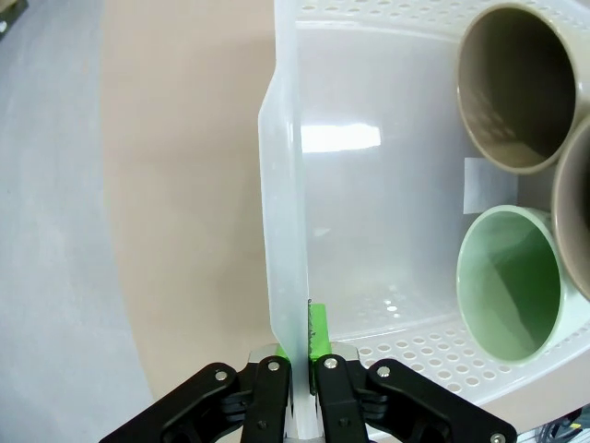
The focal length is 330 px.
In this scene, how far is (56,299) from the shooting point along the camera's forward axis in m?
1.215

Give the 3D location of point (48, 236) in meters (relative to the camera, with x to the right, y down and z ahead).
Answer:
(-1.063, 0.045, 1.170)

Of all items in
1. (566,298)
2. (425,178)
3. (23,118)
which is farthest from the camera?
(23,118)

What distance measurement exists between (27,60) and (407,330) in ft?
5.854

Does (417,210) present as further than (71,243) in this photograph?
No

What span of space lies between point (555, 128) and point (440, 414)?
0.165 metres

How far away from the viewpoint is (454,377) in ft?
0.563

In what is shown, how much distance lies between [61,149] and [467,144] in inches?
56.17

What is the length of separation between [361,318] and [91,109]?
1.303 m

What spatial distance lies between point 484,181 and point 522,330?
0.335 feet

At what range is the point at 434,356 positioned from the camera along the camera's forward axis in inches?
7.56

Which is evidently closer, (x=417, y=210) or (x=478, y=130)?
(x=478, y=130)

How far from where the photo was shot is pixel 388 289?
0.696ft

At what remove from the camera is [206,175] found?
0.240 m

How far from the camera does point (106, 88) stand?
23.3cm

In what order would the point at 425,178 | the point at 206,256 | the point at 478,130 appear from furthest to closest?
the point at 206,256
the point at 425,178
the point at 478,130

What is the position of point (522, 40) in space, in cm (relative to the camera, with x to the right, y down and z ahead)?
(12.1, -9.9, 12.8)

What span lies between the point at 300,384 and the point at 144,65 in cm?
25.1

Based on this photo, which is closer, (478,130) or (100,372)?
(478,130)

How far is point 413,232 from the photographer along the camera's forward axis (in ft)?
0.668

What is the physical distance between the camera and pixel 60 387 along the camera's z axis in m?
1.305

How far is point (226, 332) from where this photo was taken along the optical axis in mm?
260

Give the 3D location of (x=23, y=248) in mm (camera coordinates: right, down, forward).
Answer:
(-1260, 104, 1188)
